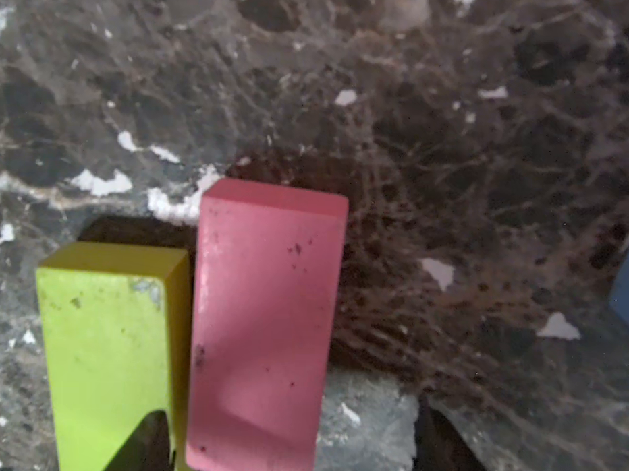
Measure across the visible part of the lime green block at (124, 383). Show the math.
True size ≈ 3.1 cm
Opposite edges: (50, 386), (188, 381)
Apparent size = √((188 − 50)² + (386 − 381)²) = 138 px
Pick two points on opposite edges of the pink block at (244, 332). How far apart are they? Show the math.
True size ≈ 2.8 cm
Opposite edges: (193, 325), (328, 344)
Apparent size = √((328 − 193)² + (344 − 325)²) = 136 px
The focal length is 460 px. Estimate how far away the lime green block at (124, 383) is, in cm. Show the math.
Distance from the camera = focal length × true size ÷ apparent size = 460 × 3.1 ÷ 138 = 10.3 cm
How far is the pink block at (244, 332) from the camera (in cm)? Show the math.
Distance from the camera = focal length × true size ÷ apparent size = 460 × 2.8 ÷ 136 = 9.5 cm
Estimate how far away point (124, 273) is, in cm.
9.4
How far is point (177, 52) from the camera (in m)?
0.10
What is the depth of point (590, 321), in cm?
9.6
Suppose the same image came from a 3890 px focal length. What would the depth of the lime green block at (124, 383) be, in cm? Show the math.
Distance from the camera = focal length × true size ÷ apparent size = 3890 × 3.1 ÷ 138 = 87.4 cm
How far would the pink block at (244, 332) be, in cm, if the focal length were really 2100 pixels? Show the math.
Distance from the camera = focal length × true size ÷ apparent size = 2100 × 2.8 ÷ 136 = 43.2 cm
